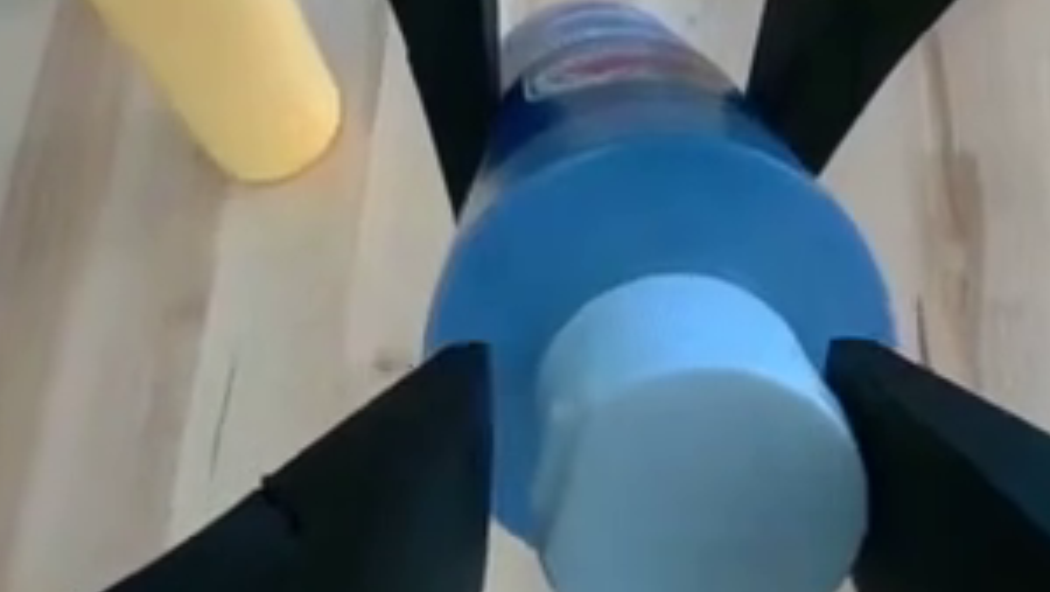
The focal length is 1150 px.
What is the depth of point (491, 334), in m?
0.11
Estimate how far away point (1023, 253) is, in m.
0.35
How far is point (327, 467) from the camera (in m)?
0.08
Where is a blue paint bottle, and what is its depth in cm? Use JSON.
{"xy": [663, 278], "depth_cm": 11.0}
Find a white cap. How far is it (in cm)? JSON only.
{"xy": [701, 488], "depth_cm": 9.2}
